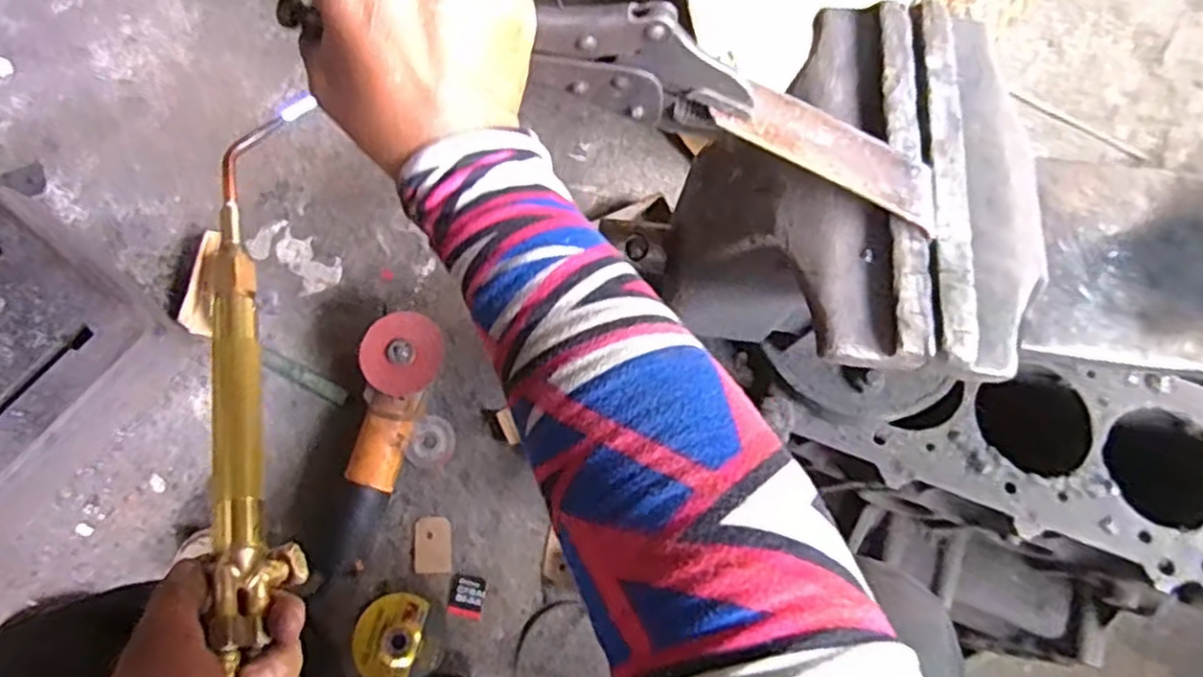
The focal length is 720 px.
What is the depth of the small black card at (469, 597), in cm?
80.2
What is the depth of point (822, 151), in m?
0.336
